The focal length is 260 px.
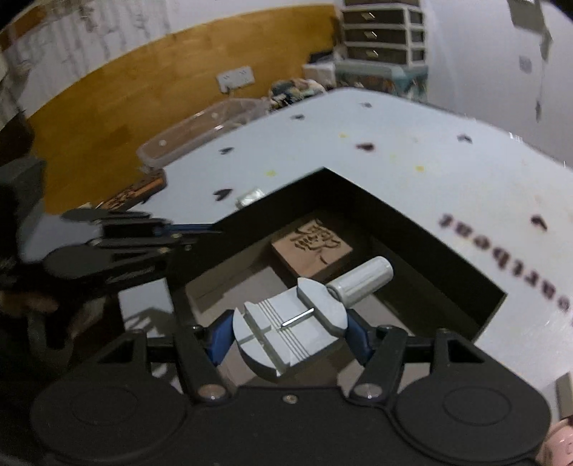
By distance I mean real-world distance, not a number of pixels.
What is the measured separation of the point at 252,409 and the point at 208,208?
0.343 metres

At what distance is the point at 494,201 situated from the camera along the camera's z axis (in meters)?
0.266

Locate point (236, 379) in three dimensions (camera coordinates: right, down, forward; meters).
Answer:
(-0.044, 0.104, 0.191)

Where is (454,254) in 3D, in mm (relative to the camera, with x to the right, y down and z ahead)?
(108, 4, 154)

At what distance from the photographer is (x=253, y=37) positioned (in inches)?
36.21

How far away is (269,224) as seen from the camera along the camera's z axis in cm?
25.0

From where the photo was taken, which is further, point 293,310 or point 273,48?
point 273,48

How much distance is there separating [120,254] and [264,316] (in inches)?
4.03

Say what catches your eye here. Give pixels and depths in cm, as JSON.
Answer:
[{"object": "cylindrical handle", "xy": [363, 280], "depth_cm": 13.2}]

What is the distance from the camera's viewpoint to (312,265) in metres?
0.229

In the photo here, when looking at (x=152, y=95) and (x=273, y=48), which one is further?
(x=273, y=48)

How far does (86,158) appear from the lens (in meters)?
0.789

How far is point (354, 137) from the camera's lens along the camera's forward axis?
0.427m

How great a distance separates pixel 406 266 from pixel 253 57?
1210 millimetres

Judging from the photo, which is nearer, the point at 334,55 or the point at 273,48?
the point at 273,48

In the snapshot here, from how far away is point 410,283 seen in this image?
0.197 m

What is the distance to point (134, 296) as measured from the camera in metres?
0.278

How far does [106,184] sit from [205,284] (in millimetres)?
1004
